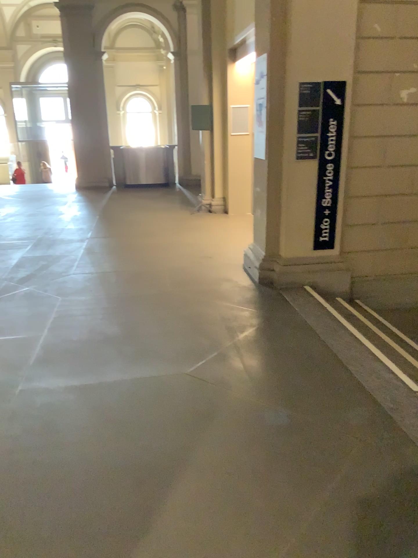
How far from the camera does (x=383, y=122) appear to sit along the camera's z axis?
4344 millimetres

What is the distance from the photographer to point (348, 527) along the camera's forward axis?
5.92 ft

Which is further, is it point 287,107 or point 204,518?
point 287,107

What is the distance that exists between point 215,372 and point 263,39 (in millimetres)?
3121

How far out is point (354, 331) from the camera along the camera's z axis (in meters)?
3.59

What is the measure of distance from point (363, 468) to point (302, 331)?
57.3 inches

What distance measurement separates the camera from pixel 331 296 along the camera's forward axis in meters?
4.34

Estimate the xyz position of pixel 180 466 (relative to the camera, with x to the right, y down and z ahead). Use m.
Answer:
(-0.13, 0.89, 2.14)

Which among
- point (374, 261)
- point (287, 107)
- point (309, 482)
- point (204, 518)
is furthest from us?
point (374, 261)

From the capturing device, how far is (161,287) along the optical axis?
448cm

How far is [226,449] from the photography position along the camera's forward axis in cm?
225

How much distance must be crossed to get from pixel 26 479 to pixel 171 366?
1.16 meters

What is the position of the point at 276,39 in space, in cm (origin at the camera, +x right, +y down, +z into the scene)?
(59, -200, 396)

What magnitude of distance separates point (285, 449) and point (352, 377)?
83 cm

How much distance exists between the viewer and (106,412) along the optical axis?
2559 mm

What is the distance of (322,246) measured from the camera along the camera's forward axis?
4.47 metres

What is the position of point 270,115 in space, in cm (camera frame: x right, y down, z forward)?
(57, -145, 428)

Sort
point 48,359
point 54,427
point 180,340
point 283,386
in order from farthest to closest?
point 180,340
point 48,359
point 283,386
point 54,427

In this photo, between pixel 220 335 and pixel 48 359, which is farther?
pixel 220 335

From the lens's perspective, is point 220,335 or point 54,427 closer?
point 54,427

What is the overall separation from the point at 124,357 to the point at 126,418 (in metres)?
0.72

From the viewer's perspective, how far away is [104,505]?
1933 millimetres

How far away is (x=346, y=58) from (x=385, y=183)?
123 centimetres
